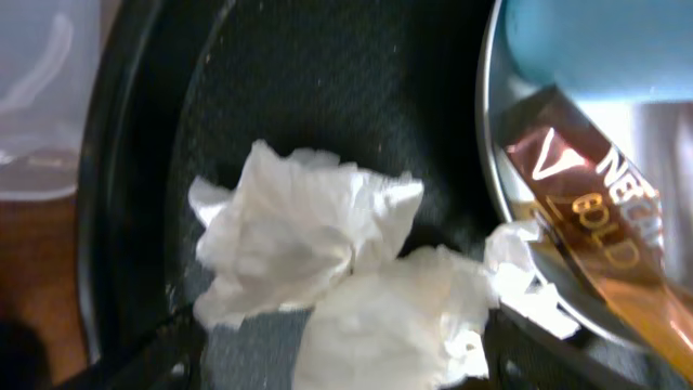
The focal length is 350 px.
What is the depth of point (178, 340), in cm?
8.0
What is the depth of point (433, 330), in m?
0.088
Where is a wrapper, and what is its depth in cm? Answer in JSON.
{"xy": [598, 212], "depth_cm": 11.2}
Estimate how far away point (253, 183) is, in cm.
9.3
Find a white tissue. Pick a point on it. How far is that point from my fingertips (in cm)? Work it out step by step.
Where the fingertips would meet: at (343, 320), depth ≈ 9.5 cm
White tissue: at (311, 221), depth ≈ 9.3 cm
Ahead = object depth - fingertip depth = 9.3 - 9.5 = -0.2 cm
Right of the fingertips ≈ -0.8 cm
Down from the fingertips ≈ -2.7 cm
Straight-line distance = √(ahead² + right² + down²) = √((-0.2)² + (-0.8)² + (-2.7)²) = 2.8 cm
